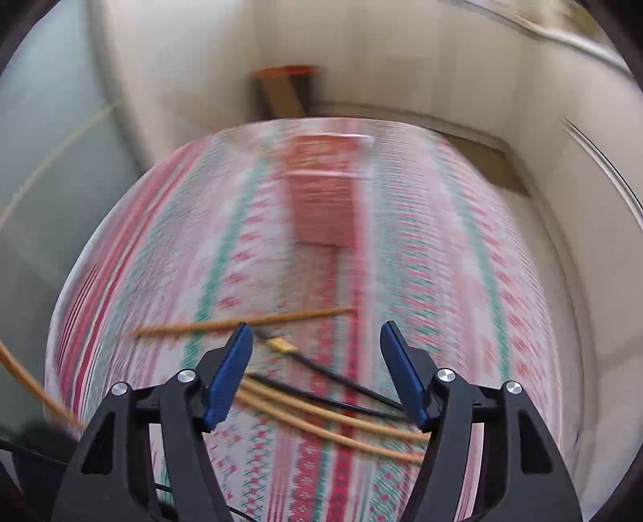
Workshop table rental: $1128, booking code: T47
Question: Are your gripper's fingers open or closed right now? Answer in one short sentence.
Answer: The gripper's fingers are open.

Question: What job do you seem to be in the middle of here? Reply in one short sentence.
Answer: I seem to be about to pick up thin sticks from a table, perhaps to put them in the pink container.

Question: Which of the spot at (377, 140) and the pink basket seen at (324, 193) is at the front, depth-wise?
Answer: The pink basket seen at (324, 193)

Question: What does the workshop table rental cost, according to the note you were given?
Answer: $1128

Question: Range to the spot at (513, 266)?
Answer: 0.234 m

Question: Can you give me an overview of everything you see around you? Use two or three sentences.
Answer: I see a round-looking table covered with a striped, patterned cloth in pink, red, green and white, with several tan and black sticks lying on it. A pink see-through container sits farther back, and my black gripper fingers with blue tips are in front. Pale walls surround the table, and a dark bin-like object with an orange rim is in the background.

